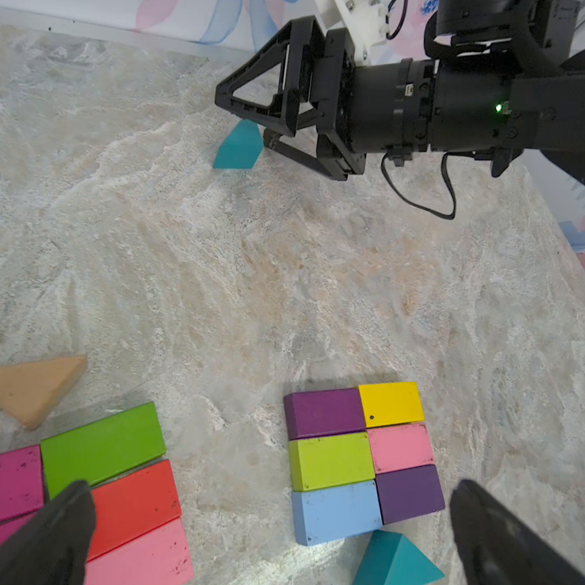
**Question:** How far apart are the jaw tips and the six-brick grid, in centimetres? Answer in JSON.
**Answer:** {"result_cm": 19.7}

